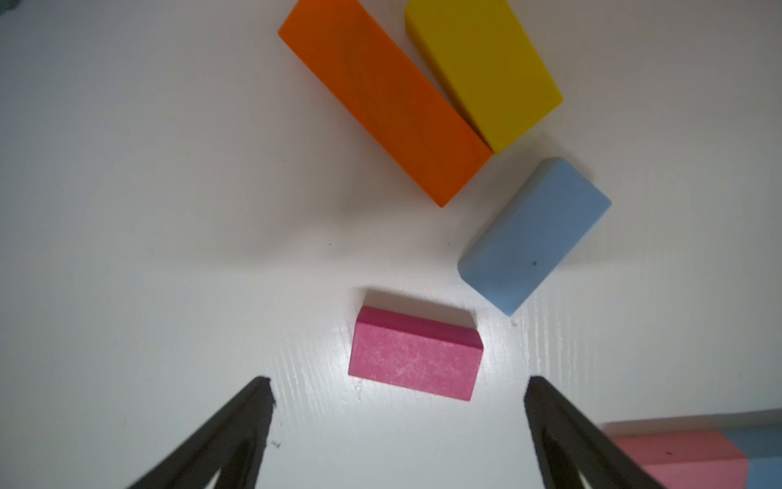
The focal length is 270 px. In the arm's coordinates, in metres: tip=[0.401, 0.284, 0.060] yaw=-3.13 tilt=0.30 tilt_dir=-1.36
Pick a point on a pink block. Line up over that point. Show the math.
Pink block: pixel (411, 352)
Spot straight below the gripper: (399, 345)
Error right in the image ≈ 0.006 m
Error up in the image ≈ -0.003 m
Image right, in the arm's axes = (cos(yaw), sin(yaw)) = (cos(-3.13), sin(-3.13)) = (-1.000, -0.012)
Image up, in the arm's axes = (-sin(yaw), cos(yaw)) = (0.012, -1.000)
Move = error right · image right + error up · image up = 0.006 · (-1.000, -0.012) + (-0.003) · (0.012, -1.000) = (-0.006, 0.003) m
Target = tip + move = (0.401, 0.284) + (-0.006, 0.003) = (0.395, 0.287) m
Distance to move = √((-0.006)² + 0.003²) = 0.007 m
Already lined up (within 0.02 m)? 0.007 < 0.02, so yes
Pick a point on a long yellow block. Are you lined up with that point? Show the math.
Long yellow block: pixel (468, 36)
Spot straight below the gripper: (399, 345)
Error right in the image ≈ 0.026 m
Error up in the image ≈ 0.124 m
Image right, in the arm's axes = (cos(yaw), sin(yaw)) = (cos(-3.13), sin(-3.13)) = (-1.000, -0.012)
Image up, in the arm's axes = (-sin(yaw), cos(yaw)) = (0.012, -1.000)
Move = error right · image right + error up · image up = 0.026 · (-1.000, -0.012) + 0.124 · (0.012, -1.000) = (-0.025, -0.124) m
Target = tip + move = (0.401, 0.284) + (-0.025, -0.124) = (0.376, 0.160) m
Distance to move = √((-0.025)² + (-0.124)²) = 0.126 m
Lined up (within 0.02 m)? 0.126 ≥ 0.02, so no
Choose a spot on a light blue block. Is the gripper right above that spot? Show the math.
Light blue block: pixel (558, 204)
Spot straight below the gripper: (399, 345)
Error right in the image ≈ 0.068 m
Error up in the image ≈ 0.061 m
Image right, in the arm's axes = (cos(yaw), sin(yaw)) = (cos(-3.13), sin(-3.13)) = (-1.000, -0.012)
Image up, in the arm's axes = (-sin(yaw), cos(yaw)) = (0.012, -1.000)
Move = error right · image right + error up · image up = 0.068 · (-1.000, -0.012) + 0.061 · (0.012, -1.000) = (-0.067, -0.062) m
Target = tip + move = (0.401, 0.284) + (-0.067, -0.062) = (0.334, 0.222) m
Distance to move = √((-0.067)² + (-0.062)²) = 0.091 m
Lined up (within 0.02 m)? 0.091 ≥ 0.02, so no
